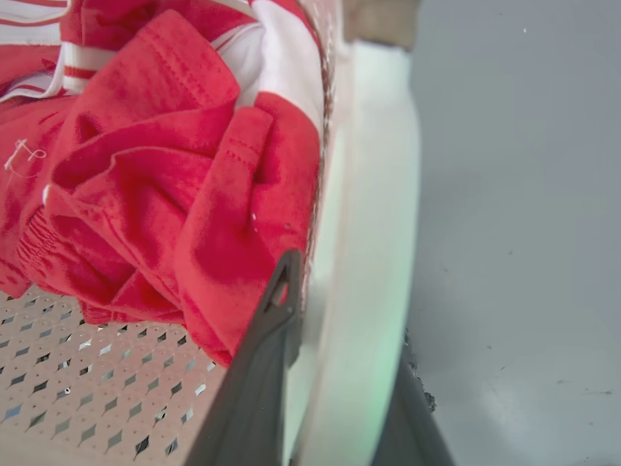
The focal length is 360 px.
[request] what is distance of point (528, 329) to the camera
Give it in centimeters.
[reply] Roughly 44.2cm
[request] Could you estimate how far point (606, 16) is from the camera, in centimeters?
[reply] Roughly 34.0cm
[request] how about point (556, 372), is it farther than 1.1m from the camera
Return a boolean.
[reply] False
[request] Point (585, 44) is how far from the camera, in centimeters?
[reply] Roughly 34.9cm
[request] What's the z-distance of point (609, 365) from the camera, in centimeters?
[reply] Roughly 44.5cm
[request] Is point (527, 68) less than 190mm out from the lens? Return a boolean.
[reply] False
